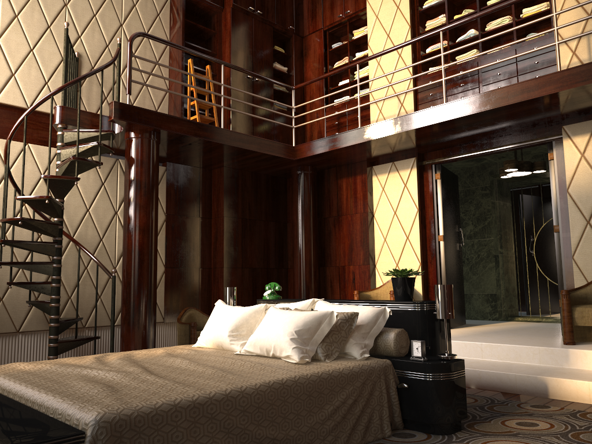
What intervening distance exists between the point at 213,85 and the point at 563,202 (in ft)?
13.5

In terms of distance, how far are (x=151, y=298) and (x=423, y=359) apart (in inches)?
108

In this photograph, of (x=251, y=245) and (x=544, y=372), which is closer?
(x=544, y=372)

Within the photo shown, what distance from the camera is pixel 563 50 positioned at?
4631 millimetres

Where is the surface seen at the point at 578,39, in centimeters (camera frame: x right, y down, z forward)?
(251, -162, 455)

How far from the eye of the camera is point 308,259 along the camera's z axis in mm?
6115

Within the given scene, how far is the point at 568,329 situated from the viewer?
3.96 m

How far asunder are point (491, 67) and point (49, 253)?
4524mm

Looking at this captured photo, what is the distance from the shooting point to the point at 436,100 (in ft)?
18.3

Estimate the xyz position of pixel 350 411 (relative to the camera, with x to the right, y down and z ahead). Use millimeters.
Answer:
(255, 892, 2414)

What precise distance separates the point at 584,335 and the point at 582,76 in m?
2.04

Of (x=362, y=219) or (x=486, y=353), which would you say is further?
(x=362, y=219)

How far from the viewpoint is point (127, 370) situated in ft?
7.69

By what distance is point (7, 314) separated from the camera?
15.1 feet

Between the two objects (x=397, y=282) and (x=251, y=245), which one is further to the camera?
(x=251, y=245)

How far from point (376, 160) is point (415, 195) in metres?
0.69

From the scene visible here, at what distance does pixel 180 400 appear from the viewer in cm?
182

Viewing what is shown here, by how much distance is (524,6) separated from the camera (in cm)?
529

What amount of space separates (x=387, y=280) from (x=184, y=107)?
10.0 ft

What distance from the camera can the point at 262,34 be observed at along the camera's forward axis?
662 centimetres

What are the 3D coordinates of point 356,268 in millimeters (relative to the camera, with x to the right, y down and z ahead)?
(706, 544, 5993)

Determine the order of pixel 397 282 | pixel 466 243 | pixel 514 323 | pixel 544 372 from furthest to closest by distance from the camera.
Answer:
pixel 466 243 > pixel 514 323 > pixel 544 372 > pixel 397 282

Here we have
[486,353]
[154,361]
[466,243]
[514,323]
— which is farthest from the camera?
[466,243]
